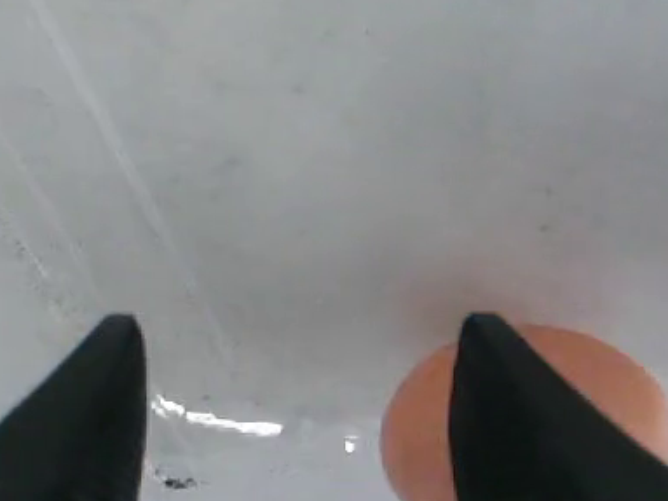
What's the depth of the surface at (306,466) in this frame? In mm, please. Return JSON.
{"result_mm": 235}
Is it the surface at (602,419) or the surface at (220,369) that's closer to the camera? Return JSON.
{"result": "surface at (602,419)"}
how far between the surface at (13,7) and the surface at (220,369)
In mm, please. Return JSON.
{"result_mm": 100}
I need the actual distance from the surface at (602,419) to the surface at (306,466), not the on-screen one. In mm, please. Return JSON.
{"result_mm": 151}
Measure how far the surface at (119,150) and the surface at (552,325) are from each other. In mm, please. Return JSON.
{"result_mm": 106}
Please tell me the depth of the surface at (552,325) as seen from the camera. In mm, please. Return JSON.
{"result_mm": 201}
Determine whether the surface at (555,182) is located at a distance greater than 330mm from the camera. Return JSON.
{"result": false}
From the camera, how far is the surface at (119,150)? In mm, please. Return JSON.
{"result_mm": 192}
